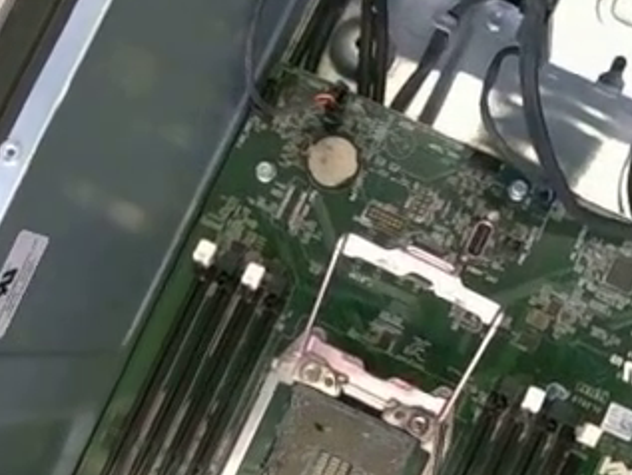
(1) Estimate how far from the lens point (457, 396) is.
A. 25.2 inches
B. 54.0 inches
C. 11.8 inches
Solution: C
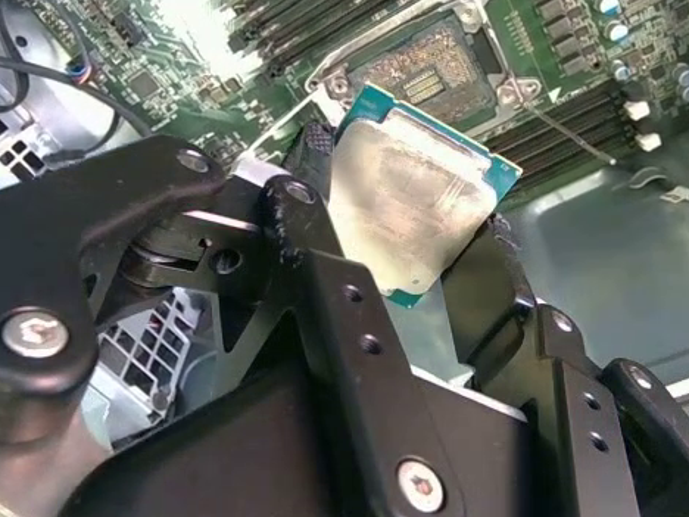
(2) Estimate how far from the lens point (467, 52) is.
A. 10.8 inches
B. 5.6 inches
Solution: A
